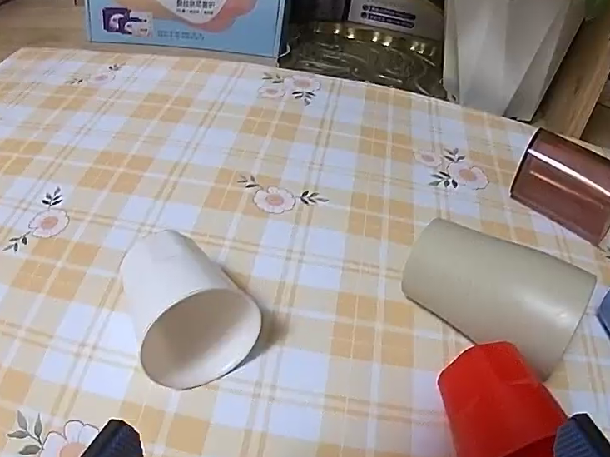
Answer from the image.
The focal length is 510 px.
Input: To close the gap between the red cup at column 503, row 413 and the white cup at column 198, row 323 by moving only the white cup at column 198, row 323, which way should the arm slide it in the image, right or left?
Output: Right.
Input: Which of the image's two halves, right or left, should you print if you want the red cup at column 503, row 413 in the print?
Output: Right.
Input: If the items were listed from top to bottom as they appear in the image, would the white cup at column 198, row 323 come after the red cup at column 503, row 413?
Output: No.
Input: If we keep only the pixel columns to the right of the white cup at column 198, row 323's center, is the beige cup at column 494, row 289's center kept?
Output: Yes.
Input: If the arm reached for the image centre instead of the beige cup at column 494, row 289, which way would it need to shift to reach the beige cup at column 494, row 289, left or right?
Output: Right.
